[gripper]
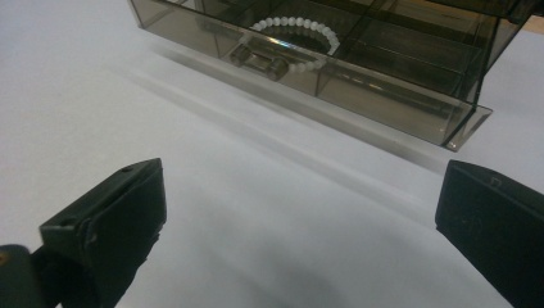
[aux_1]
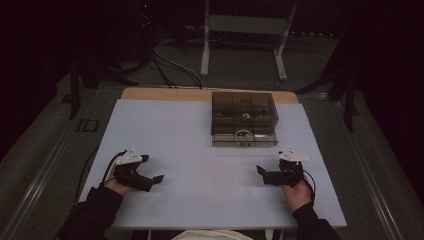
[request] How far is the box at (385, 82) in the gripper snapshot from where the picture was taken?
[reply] 5.3 in
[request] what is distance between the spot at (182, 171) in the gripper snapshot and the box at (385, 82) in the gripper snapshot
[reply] 4.9 in
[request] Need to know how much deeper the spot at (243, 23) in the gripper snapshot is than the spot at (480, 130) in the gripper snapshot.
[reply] 1.6 in
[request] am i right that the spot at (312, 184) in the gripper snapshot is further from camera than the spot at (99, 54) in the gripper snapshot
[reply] no
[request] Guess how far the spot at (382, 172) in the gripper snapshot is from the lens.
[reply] 6.8 in
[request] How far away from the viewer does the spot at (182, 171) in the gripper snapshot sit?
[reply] 6.8 in
